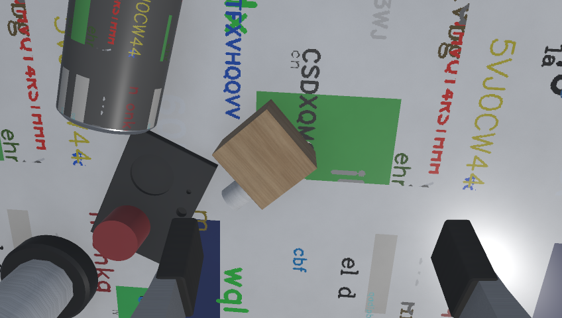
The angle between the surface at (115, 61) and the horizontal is 20 degrees.
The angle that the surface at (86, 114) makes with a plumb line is 89 degrees.
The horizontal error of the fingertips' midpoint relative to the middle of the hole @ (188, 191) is 0.133 metres.
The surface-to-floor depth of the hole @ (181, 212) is 0.007 metres.
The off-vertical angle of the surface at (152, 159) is 90 degrees.
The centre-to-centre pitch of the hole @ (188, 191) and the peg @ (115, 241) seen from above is 0.069 metres.
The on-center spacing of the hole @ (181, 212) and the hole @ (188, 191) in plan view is 0.022 metres.
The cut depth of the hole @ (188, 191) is 0.004 metres.
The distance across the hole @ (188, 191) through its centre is 0.005 metres.
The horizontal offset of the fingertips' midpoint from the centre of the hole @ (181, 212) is 0.153 metres.
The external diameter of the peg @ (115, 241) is 0.040 metres.
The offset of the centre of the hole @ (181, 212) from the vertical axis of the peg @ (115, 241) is 0.053 metres.
